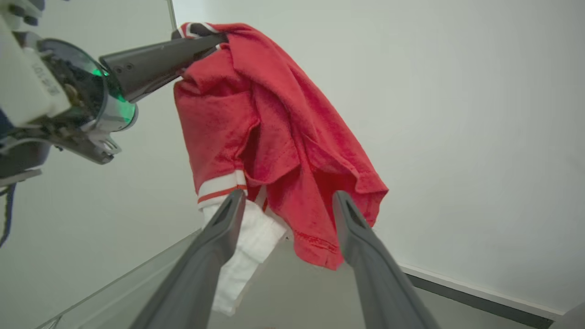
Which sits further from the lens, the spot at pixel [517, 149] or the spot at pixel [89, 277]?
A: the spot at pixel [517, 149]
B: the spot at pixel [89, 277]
B
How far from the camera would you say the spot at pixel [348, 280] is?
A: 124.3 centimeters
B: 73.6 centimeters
B
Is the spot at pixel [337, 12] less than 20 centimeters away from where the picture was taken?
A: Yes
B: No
B
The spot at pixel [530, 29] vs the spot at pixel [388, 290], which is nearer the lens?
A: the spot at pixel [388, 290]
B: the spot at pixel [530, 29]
A
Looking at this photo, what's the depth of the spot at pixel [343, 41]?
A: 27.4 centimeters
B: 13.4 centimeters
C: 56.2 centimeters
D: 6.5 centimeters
C
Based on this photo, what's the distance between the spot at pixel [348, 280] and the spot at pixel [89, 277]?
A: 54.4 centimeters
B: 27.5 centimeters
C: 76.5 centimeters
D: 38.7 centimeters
C
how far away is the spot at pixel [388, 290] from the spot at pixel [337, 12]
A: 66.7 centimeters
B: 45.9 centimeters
A
